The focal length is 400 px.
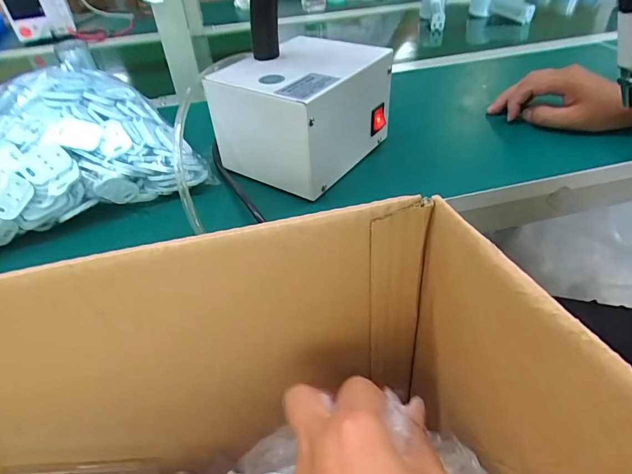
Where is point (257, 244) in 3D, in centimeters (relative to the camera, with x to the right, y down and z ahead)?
(-2.9, 0.4, 19.8)

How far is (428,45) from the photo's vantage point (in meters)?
0.906

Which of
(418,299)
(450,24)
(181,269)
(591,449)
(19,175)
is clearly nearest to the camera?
(591,449)

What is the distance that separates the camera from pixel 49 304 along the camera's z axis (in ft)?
0.634

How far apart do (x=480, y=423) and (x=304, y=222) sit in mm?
150

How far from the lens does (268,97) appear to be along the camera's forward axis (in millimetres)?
342

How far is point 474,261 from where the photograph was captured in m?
0.181

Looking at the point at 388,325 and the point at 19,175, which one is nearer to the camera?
the point at 388,325

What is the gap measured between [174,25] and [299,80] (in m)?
0.306

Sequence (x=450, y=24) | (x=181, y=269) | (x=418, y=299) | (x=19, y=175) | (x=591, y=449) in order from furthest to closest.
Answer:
(x=450, y=24) → (x=19, y=175) → (x=418, y=299) → (x=181, y=269) → (x=591, y=449)

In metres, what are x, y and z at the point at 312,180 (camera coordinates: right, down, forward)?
(-0.003, -0.054, 0.378)

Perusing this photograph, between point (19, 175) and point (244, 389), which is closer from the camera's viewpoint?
point (244, 389)

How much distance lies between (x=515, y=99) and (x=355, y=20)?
2.694 ft

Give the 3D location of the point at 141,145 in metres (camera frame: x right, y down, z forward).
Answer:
(-0.174, -0.091, 0.393)

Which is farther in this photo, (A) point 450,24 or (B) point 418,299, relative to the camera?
(A) point 450,24

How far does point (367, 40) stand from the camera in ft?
4.479

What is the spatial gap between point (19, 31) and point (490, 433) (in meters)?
1.274

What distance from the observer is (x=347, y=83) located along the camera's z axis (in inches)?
14.35

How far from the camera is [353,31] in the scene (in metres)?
1.218

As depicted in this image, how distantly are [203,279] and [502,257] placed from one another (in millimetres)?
142

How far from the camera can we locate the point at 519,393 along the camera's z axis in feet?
0.580

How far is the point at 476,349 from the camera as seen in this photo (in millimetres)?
201

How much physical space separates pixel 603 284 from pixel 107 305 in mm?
698
